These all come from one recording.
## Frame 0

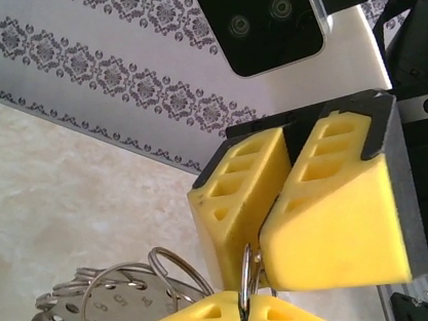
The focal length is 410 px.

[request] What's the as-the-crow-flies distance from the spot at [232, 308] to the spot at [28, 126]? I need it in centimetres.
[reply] 61.6 cm or so.
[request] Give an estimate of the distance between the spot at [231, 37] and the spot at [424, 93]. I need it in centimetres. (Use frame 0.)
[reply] ~7.7 cm
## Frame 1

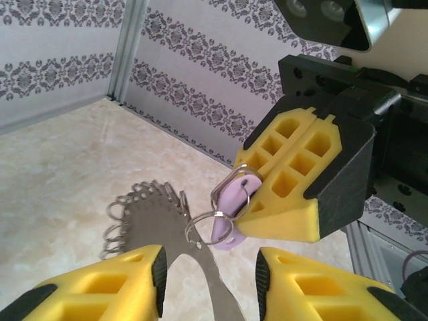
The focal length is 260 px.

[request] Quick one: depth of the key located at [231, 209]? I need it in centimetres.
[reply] 12.2 cm from the camera.
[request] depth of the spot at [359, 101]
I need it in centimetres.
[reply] 11.3 cm.
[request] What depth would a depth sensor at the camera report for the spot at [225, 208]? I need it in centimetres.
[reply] It's roughly 12.0 cm from the lens.
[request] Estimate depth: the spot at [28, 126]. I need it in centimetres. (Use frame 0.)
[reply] About 62.4 cm from the camera.
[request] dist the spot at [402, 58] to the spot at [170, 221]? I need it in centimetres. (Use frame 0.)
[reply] That's roughly 39.3 cm.
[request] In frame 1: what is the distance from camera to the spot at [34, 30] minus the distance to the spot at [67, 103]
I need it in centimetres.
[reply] Just about -15.9 cm.
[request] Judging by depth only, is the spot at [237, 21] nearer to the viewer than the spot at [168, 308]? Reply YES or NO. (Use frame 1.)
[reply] NO
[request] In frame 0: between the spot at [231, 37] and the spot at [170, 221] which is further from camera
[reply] The spot at [170, 221] sits farther back.
